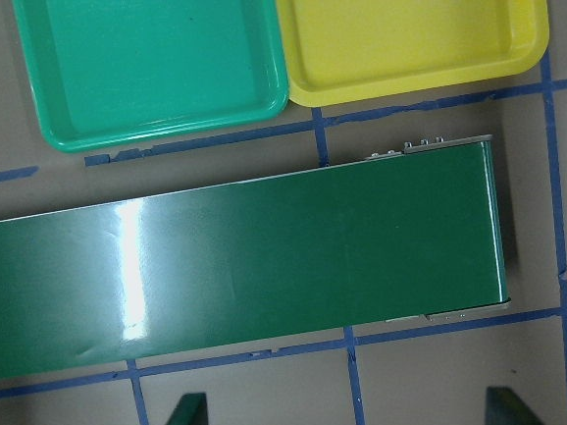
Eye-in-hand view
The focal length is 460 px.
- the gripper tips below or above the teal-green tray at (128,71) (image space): below
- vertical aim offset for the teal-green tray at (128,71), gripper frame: 7.5 inches up
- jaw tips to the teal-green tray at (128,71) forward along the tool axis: 12.9 inches
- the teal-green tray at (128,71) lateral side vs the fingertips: left
